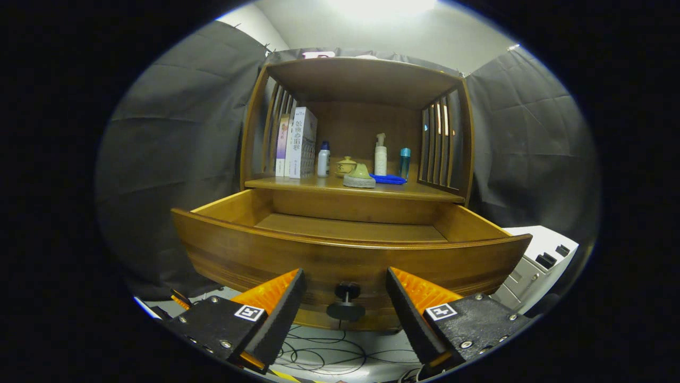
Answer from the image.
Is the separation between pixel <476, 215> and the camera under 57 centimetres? yes
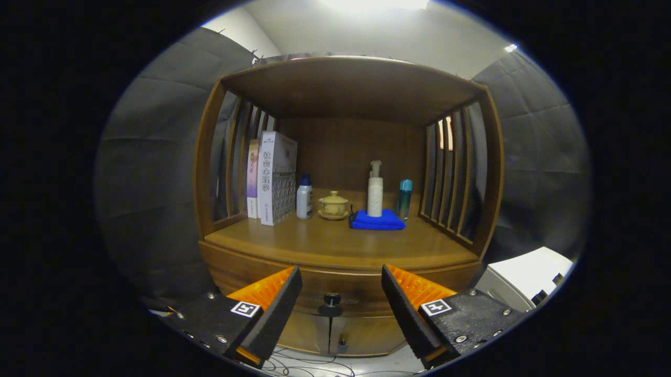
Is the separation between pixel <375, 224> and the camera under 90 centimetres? yes
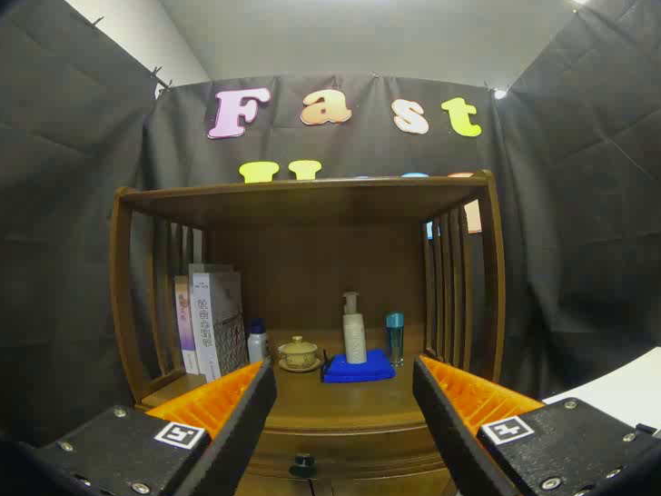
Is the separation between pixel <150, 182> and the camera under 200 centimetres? yes
